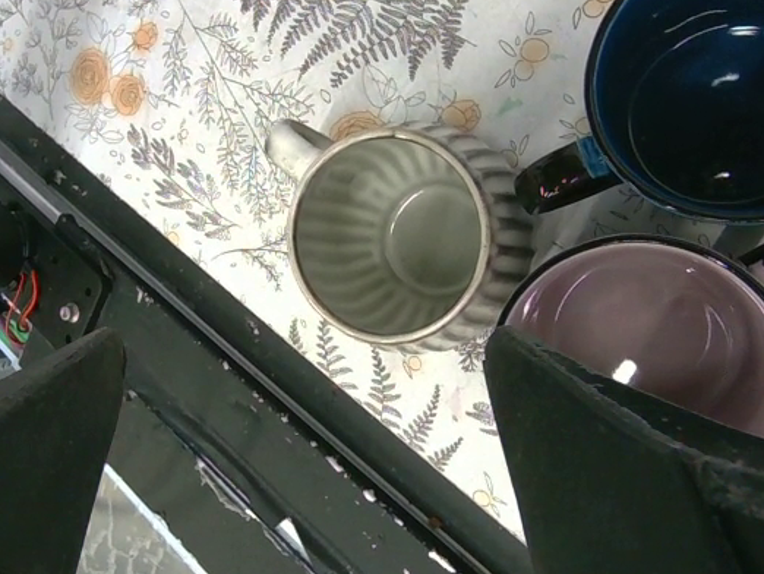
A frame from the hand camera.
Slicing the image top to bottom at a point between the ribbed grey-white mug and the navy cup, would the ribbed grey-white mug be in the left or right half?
left
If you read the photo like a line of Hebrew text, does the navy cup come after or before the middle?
before
